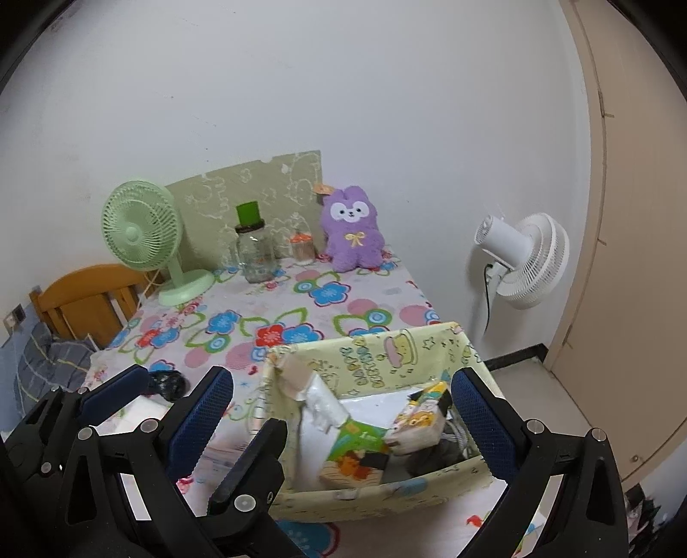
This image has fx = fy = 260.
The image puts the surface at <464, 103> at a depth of 21.4 inches.
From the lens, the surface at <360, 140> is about 23.4 inches away.
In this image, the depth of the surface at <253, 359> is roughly 14.9 inches.
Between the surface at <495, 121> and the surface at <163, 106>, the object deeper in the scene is the surface at <495, 121>.
